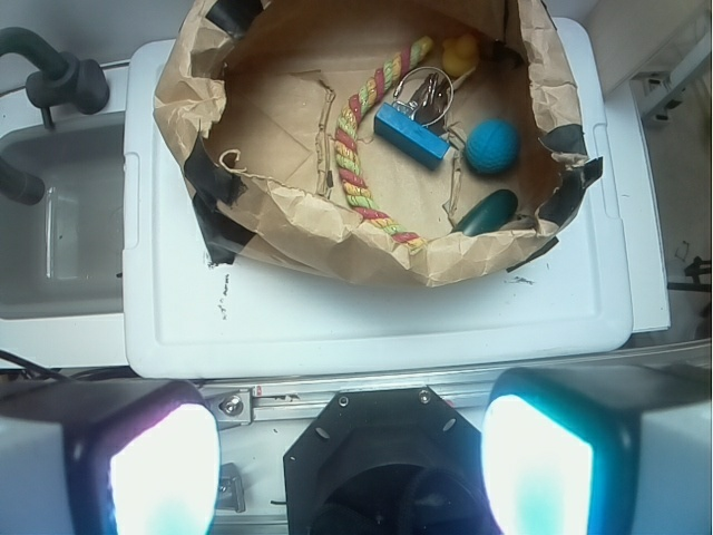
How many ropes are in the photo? There is one rope.
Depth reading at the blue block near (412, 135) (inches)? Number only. 11.0
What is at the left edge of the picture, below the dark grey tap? A grey sink basin.
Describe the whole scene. An open brown paper bag with black tape on its edges sits on a white plastic surface, holding a few small colourful items. A grey sink is on the left, and the gripper's two brightly glowing fingers show at the bottom.
